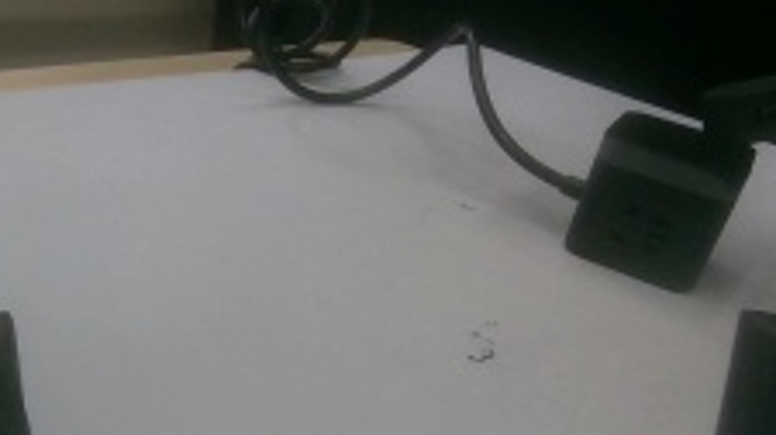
The real-world width of the adapter is close to 0.057m.
